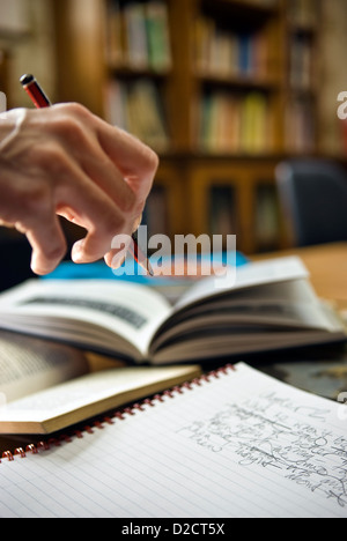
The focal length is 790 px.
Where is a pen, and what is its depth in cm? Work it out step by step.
Location: (45, 102)
Endpoints: (24, 76), (152, 275)
Span in the image = sqrt((152 - 24)^2 + (275 - 76)^2) = 237 px
Physical span ≈ 16.0 cm
Depth = focal length * physical span / span in the image = 790 * 16.0 / 237 = 53.3 cm
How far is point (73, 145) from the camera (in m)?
0.510
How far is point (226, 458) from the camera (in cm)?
53.3
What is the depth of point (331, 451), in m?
0.536
